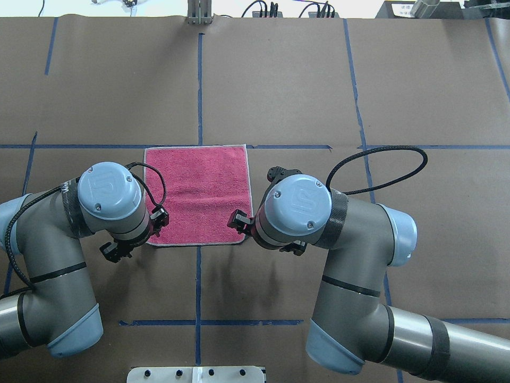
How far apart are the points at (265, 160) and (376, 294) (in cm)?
47.0
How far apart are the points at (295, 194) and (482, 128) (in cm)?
75.4
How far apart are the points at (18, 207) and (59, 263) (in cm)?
9.2
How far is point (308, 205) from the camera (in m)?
0.456
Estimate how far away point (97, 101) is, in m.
0.940
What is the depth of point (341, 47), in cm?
100.7
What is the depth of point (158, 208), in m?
0.712
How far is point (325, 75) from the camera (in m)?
0.975
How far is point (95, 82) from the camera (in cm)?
96.6
